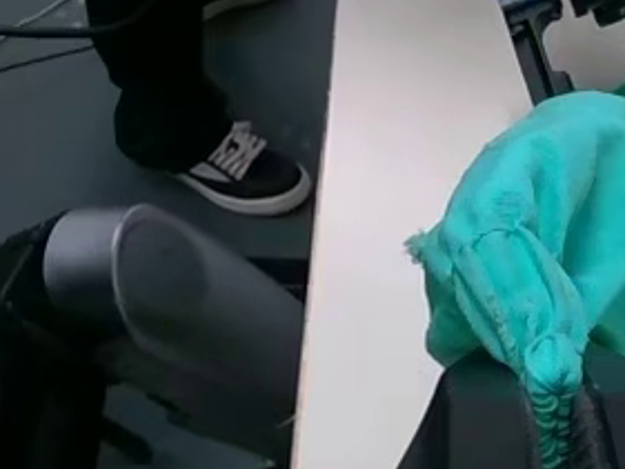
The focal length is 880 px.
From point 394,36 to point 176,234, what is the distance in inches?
6.59

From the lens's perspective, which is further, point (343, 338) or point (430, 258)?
point (343, 338)

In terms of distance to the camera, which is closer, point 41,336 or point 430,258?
point 430,258

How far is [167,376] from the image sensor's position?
0.50m

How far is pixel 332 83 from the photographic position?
0.39 meters

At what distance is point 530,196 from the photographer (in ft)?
0.33

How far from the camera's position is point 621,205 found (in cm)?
11.4

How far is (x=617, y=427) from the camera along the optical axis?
0.07 meters

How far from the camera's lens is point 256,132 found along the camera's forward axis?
1242mm

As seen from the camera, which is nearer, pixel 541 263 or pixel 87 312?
pixel 541 263

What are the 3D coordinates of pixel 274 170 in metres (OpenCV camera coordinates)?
(-0.047, -0.085, 1.198)

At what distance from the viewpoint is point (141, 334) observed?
0.46 metres

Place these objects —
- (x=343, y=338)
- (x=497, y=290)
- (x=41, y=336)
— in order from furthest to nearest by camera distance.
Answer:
(x=41, y=336) > (x=343, y=338) > (x=497, y=290)

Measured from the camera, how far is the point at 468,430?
2.82 inches

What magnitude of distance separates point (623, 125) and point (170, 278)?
14.73 inches

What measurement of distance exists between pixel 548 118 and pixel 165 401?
0.44 metres

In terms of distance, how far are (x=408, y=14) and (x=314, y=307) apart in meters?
0.16

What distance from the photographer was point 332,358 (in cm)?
30.6

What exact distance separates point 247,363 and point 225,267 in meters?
0.06

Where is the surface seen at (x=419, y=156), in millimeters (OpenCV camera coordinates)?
(43, -31, 353)

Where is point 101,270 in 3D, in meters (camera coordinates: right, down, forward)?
(-0.101, 0.018, 0.444)

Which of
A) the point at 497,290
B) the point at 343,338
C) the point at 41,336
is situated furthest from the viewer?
the point at 41,336

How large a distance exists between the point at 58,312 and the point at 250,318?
12.0cm
